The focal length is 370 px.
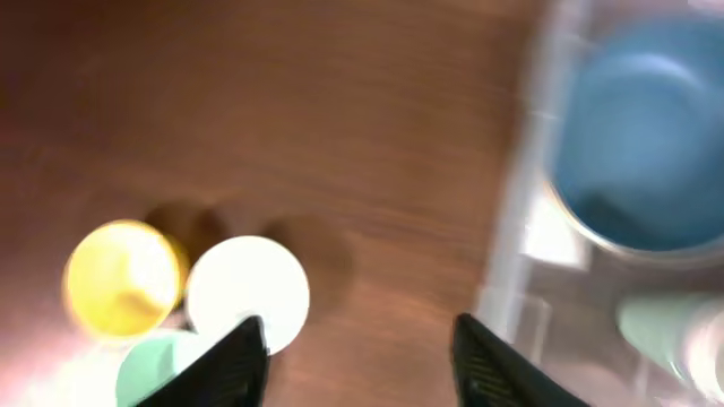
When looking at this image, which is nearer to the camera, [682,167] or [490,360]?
[490,360]

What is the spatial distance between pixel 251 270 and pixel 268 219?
0.060 m

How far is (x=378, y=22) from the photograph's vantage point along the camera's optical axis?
419 mm

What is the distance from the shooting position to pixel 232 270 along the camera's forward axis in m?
0.383

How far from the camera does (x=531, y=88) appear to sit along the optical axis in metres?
0.399

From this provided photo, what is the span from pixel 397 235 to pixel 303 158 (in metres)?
0.135

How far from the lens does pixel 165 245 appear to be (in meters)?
0.375

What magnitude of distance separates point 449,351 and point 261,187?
0.271 meters

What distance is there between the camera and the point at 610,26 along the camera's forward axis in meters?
0.398

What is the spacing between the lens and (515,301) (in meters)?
0.385

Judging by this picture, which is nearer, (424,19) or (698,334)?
(698,334)

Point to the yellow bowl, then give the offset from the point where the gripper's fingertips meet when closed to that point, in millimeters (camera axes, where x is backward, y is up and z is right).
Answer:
[122,277], offset (-322, -50, -274)

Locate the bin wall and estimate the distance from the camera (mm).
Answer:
(513, 226), 391 mm

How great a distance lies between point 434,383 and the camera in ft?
1.264

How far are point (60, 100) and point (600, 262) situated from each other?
64.7 cm

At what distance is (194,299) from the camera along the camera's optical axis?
0.367 meters

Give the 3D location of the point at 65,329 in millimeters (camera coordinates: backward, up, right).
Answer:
(-419, -144, -344)

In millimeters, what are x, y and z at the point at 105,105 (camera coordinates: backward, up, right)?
(-438, 119, -309)

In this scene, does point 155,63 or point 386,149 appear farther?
point 155,63
